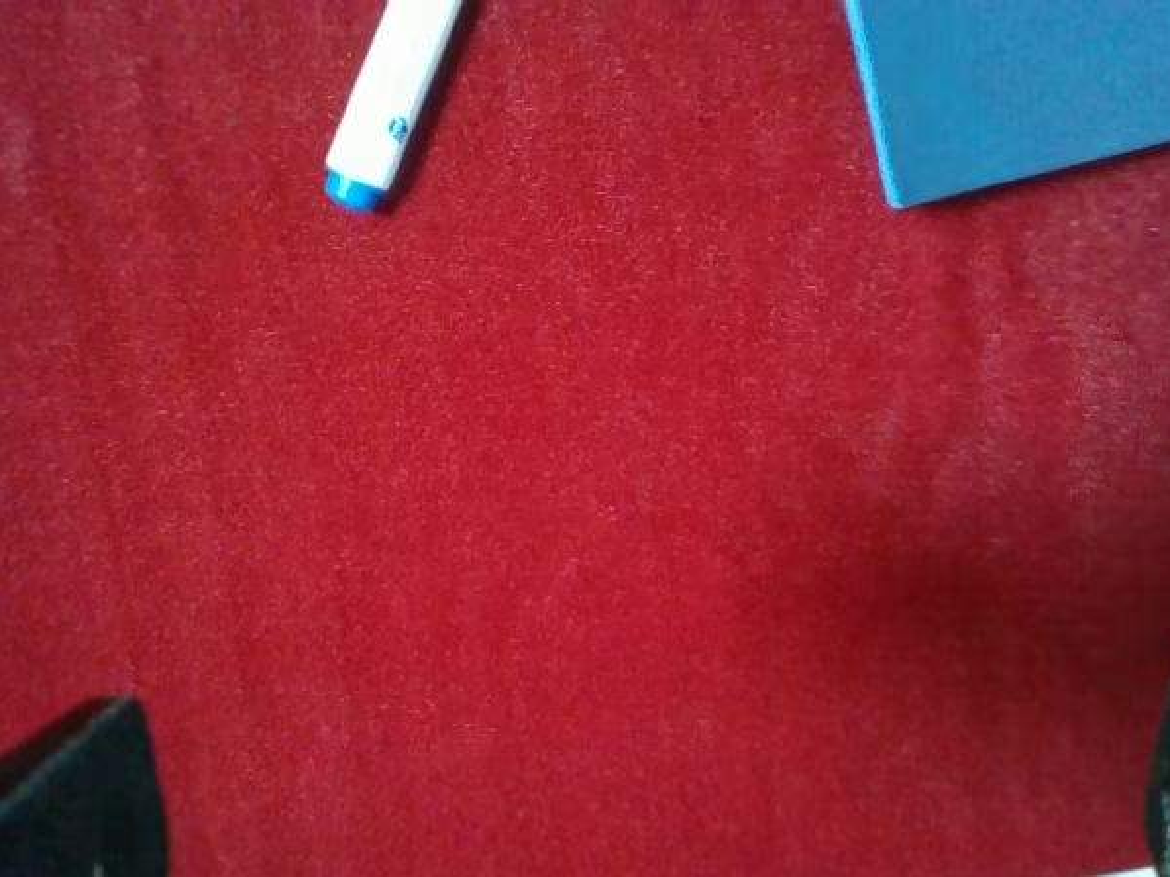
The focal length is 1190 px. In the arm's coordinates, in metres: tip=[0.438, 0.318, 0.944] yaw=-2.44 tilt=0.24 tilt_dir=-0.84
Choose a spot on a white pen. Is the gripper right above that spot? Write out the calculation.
White pen: at (419, 34)
Going straight down, the gripper lands at: (620, 464)
Offset right in the image ≈ -0.050 m
Offset up in the image ≈ 0.111 m
Image right, in the arm's axes = (cos(yaw), sin(yaw)) = (cos(-2.44), sin(-2.44)) = (-0.764, -0.645)
Image up, in the arm's axes = (-sin(yaw), cos(yaw)) = (0.645, -0.764)
Move = offset right · image right + offset up · image up = -0.050 · (-0.764, -0.645) + 0.111 · (0.645, -0.764) = (0.110, -0.053) m
Target = tip + move = (0.438, 0.318) + (0.110, -0.053) = (0.548, 0.265) m
Length of the move = √(0.110² + (-0.053)²) = 0.122 m
Lined up (within 0.02 m)? 0.122 ≥ 0.02, so no
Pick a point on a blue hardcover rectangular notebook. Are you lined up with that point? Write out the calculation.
Blue hardcover rectangular notebook: at (990, 93)
Going straight down, the gripper lands at: (620, 464)
Offset right in the image ≈ 0.091 m
Offset up in the image ≈ 0.093 m
Image right, in the arm's axes = (cos(yaw), sin(yaw)) = (cos(-2.44), sin(-2.44)) = (-0.764, -0.645)
Image up, in the arm's axes = (-sin(yaw), cos(yaw)) = (0.645, -0.764)
Move = offset right · image right + offset up · image up = 0.091 · (-0.764, -0.645) + 0.093 · (0.645, -0.764) = (-0.010, -0.130) m
Target = tip + move = (0.438, 0.318) + (-0.010, -0.130) = (0.428, 0.188) m
Length of the move = √((-0.010)² + (-0.130)²) = 0.130 m
Lined up (within 0.02 m)? 0.130 ≥ 0.02, so no
